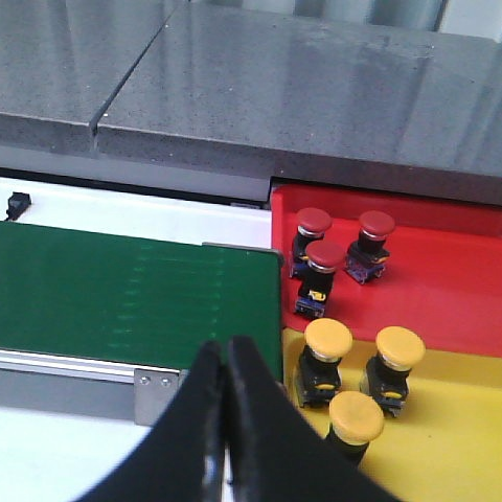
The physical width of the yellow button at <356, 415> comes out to 36 millimeters.
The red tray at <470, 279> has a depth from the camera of 595 millimeters.
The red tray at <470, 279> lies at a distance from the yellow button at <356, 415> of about 316 millimeters.
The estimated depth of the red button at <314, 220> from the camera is 533 millimeters.
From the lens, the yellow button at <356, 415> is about 355 millimeters away.
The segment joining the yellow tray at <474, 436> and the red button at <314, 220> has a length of 239 millimeters.
